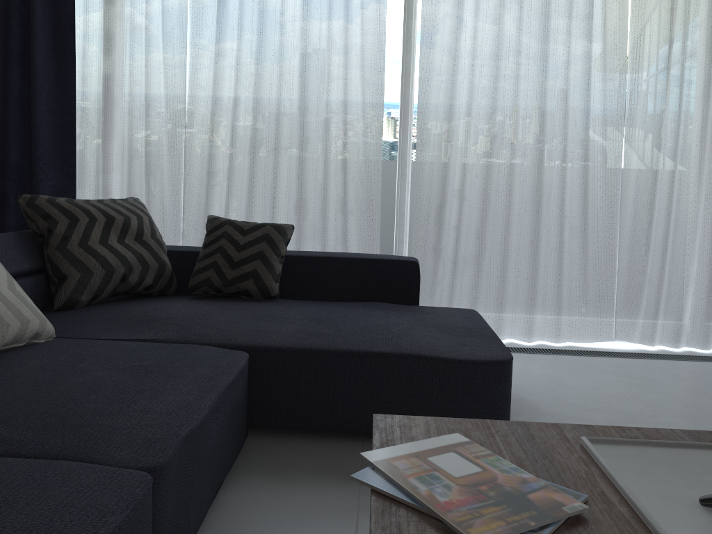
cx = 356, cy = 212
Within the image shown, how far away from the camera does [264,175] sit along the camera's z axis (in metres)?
3.46

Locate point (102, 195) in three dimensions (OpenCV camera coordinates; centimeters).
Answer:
(-142, -10, 345)

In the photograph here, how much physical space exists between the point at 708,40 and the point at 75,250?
324 cm

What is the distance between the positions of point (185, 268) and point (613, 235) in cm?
224

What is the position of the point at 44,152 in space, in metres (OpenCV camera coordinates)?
(-1.72, -0.33, 3.40)

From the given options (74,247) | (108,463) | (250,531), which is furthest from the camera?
(74,247)

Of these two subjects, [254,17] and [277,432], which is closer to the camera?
[277,432]

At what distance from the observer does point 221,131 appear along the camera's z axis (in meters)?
3.44

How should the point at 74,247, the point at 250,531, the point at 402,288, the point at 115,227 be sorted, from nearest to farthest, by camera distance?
the point at 250,531
the point at 74,247
the point at 115,227
the point at 402,288

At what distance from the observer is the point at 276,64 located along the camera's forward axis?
3.42 metres

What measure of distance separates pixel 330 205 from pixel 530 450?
2.40 m

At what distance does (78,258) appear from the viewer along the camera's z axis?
2362 mm

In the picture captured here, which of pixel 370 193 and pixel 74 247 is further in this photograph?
pixel 370 193

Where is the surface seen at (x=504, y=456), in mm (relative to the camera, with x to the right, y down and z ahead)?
(267, 440, 1106)

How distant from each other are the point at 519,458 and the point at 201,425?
688 millimetres

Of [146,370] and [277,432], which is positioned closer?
[146,370]

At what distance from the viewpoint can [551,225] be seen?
11.0ft

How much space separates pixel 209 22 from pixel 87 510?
9.71ft

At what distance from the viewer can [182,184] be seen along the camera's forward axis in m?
3.46

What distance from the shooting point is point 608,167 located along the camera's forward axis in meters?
3.31

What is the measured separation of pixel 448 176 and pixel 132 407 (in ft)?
7.48

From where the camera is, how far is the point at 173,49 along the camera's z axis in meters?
3.45

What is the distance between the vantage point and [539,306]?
336cm
